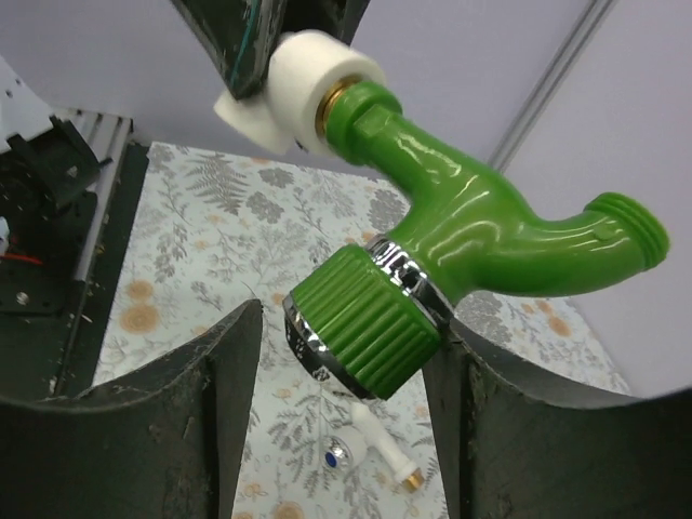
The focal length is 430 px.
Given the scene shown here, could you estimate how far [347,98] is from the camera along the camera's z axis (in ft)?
0.436

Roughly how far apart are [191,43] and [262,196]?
10.09 inches

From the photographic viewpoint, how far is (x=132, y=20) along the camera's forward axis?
61.1 cm

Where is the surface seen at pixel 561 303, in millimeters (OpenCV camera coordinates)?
(370, 72, 716)

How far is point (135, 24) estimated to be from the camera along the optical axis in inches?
24.23

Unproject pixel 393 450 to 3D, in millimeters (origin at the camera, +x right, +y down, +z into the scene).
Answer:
(49, 189, 420)

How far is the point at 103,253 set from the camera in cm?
51.2

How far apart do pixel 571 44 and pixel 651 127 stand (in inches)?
8.82

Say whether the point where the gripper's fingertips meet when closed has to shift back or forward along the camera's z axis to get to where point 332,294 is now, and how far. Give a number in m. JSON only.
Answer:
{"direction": "back", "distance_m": 0.043}

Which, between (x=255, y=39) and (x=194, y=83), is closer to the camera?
(x=255, y=39)

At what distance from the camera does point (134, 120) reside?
0.717m

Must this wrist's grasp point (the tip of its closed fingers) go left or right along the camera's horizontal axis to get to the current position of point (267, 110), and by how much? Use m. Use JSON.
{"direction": "left", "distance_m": 0.026}

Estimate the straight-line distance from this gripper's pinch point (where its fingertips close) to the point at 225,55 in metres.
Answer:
0.103

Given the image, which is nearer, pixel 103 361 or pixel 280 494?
pixel 280 494

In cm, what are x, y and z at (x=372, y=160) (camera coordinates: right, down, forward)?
(0.9, -3.1, 13.1)

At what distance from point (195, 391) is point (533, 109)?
902 millimetres

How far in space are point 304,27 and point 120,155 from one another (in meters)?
0.554

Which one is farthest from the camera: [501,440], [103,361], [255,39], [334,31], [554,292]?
[103,361]

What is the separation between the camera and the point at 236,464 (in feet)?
0.372

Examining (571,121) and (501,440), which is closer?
(501,440)

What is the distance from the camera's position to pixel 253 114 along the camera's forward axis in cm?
15.7

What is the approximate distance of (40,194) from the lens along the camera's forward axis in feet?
1.280

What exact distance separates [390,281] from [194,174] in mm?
626

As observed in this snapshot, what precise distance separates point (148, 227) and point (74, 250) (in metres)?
0.097

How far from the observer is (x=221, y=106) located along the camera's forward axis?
16.4 cm

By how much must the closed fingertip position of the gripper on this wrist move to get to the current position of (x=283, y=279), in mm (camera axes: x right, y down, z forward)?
(-78, 7, 416)

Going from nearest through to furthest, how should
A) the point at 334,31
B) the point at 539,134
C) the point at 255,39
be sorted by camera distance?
the point at 255,39, the point at 334,31, the point at 539,134
